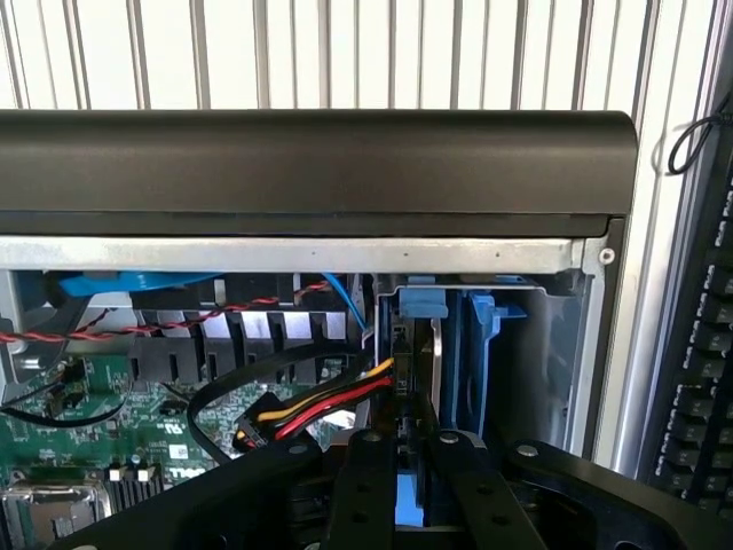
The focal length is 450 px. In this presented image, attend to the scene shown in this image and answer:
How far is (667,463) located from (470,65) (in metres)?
0.31

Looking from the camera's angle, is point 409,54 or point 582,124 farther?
point 409,54

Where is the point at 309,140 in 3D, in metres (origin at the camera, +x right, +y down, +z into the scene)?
(-0.017, -0.041, 0.132)

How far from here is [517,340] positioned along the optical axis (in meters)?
0.21

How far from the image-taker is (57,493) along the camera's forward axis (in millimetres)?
340

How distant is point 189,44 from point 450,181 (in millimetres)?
240

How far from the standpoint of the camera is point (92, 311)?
0.782ft

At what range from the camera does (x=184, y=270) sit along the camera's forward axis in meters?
0.14

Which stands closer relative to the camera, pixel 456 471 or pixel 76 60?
pixel 456 471

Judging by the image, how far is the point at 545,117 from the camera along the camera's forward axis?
0.13 metres

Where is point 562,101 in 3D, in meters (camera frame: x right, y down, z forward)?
(0.128, -0.116, 0.291)

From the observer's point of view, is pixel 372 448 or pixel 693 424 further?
pixel 693 424

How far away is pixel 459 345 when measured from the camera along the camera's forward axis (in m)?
0.20

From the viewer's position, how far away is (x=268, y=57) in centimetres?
28.9

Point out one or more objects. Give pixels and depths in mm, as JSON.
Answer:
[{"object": "black keyboard", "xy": [699, 367], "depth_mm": 296}, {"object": "disk", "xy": [425, 358], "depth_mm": 170}]

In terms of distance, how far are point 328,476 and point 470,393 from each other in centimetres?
12.4

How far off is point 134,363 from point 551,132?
22.3 centimetres

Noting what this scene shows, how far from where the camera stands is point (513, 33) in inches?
11.09
